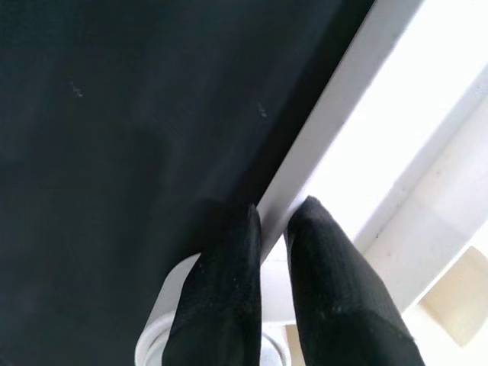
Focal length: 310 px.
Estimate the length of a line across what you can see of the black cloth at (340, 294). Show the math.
Real size ~ 2.1 cm
Edge pixels: (296, 317), (377, 275)
Size in pixels = sqrt((377 - 296)**2 + (317 - 275)**2) = 91 px
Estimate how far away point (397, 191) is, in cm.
17.6
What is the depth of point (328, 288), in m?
0.063
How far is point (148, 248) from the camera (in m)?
0.147
